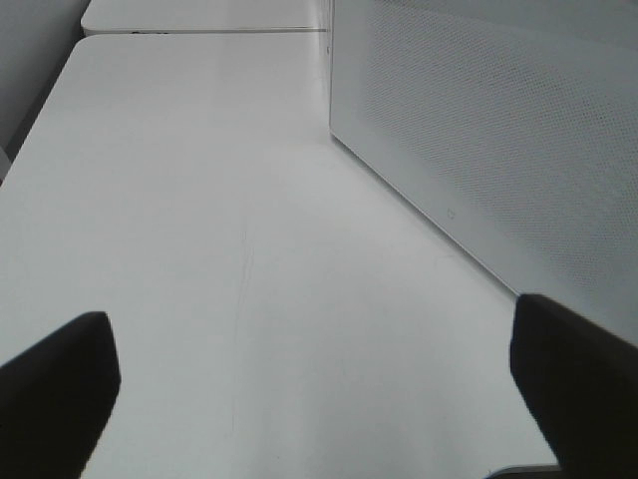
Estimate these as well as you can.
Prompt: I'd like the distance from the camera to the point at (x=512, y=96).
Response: 12.8 inches

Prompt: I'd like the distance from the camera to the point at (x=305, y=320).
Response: 15.7 inches

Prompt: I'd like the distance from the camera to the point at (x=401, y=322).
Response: 15.6 inches

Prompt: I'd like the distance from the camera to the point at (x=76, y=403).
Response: 4.0 inches

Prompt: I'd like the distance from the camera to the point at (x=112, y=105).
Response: 23.1 inches

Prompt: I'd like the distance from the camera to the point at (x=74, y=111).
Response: 22.9 inches

